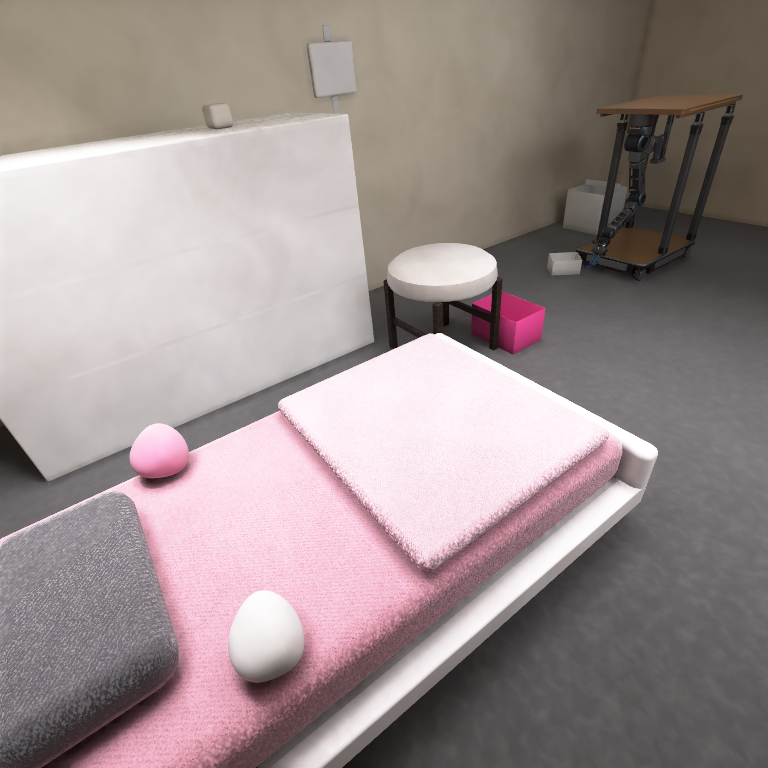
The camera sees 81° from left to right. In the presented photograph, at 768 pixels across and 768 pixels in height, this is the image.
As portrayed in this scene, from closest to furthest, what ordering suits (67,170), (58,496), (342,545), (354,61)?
(342,545)
(67,170)
(58,496)
(354,61)

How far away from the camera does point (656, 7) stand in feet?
13.303

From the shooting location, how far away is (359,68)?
284.3 cm

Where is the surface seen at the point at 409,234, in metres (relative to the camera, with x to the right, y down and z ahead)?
(0.206, -1.210, 3.632)

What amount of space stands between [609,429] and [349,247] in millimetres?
1664

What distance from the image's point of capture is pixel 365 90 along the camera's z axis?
2.925 m

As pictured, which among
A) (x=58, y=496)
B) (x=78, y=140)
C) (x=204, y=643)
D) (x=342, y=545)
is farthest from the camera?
(x=78, y=140)

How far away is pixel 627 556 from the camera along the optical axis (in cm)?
157.8

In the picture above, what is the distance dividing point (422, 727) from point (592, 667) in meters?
0.521

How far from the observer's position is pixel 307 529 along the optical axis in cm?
128.3

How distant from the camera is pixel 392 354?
190.1 centimetres

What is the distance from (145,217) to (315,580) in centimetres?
164.9

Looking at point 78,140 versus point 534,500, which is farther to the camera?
point 78,140

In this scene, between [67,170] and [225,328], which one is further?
[225,328]

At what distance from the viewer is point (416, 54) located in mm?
3018

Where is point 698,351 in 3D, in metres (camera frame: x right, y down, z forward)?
(1.788, -0.185, 2.551)

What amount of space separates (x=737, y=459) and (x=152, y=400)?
2.690 metres

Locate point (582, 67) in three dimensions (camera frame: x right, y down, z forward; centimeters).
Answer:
(173.9, -277.3, 393.2)

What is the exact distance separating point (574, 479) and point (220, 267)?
1804 millimetres

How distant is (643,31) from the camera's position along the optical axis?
4.177m

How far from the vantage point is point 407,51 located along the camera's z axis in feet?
9.756

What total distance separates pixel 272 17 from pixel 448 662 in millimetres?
3123

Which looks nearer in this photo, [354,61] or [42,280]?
[42,280]
